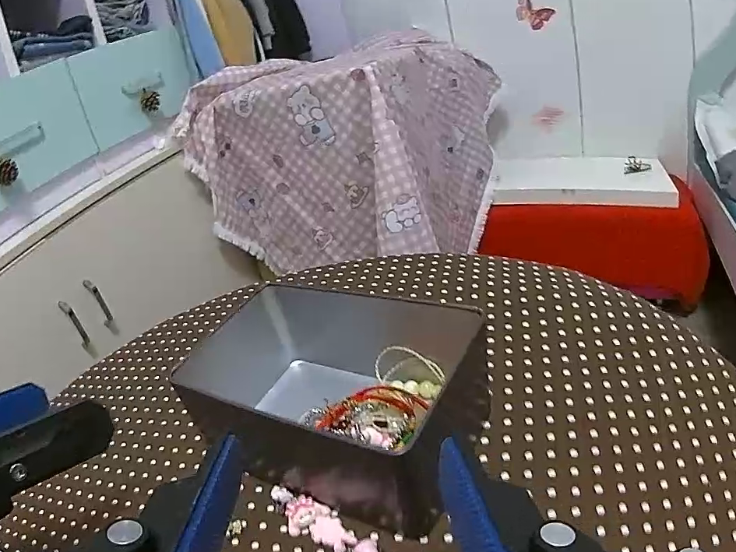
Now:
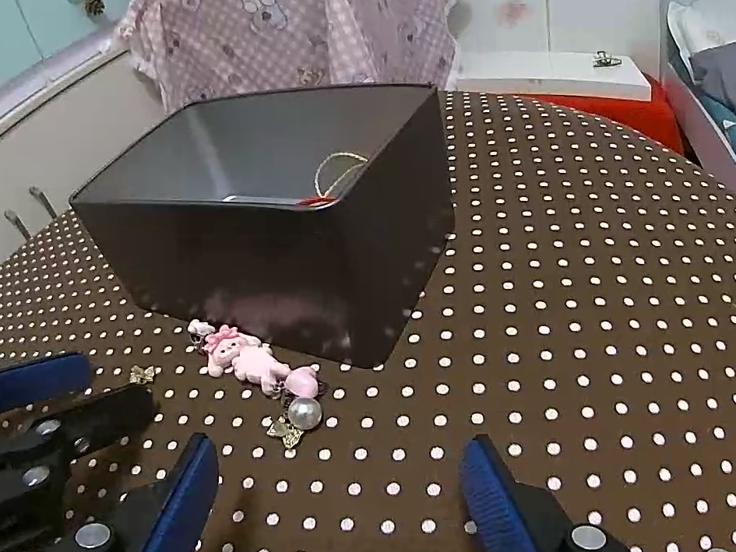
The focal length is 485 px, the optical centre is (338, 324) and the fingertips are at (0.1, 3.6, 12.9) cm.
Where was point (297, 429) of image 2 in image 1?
out of view
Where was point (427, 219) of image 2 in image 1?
[467, 412]
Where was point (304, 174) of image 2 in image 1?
[366, 356]
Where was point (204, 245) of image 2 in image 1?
[288, 438]
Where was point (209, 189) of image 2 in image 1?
[279, 351]
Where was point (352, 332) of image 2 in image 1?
[404, 510]
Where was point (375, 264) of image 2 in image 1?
[428, 468]
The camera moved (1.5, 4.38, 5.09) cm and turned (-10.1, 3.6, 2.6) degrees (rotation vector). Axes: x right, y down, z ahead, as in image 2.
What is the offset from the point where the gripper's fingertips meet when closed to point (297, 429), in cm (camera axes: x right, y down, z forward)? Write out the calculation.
Same point in image 1: out of view, so can't triangulate
Depth by eye ≈ 15.5 cm
Right of the camera = (x − centre x) × depth / focal length = (297 − 338) × 15.5 / 485 = -1.3 cm
Down from the camera = (y − centre y) × depth / focal length = (429 − 324) × 15.5 / 485 = 3.4 cm
From the fingertips = (right, down, depth) − fingertips = (-1.3, 3.4, 15.5) − (0.1, 3.6, 12.9) = (-1.4, -0.2, 2.6) cm
Would the fingertips close on that exact spot? no
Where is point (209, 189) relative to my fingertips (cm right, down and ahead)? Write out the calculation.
Same point in image 1: (279, 351)
Lens distortion: too large to triangulate
Depth by eye ≈ 26.1 cm
Right of the camera ≈ -7.3 cm
Down from the camera ≈ -7.6 cm
From the fingertips = (right, down, depth) − fingertips = (-7.3, -7.6, 26.1) − (0.1, 3.6, 12.9) = (-7.4, -11.2, 13.2) cm
Would the fingertips close on that exact spot? no
